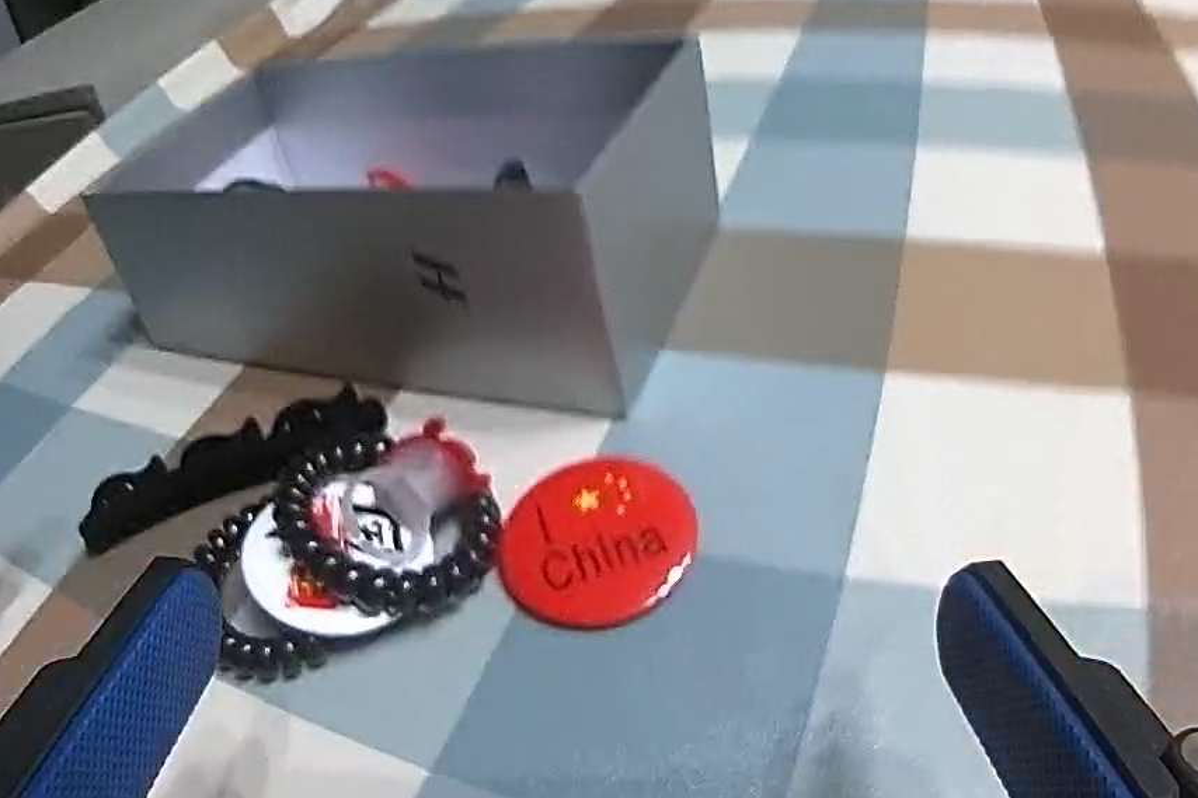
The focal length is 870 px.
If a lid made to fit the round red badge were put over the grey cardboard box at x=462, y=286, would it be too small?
yes
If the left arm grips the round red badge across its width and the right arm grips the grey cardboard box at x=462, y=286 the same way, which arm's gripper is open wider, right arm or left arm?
right arm
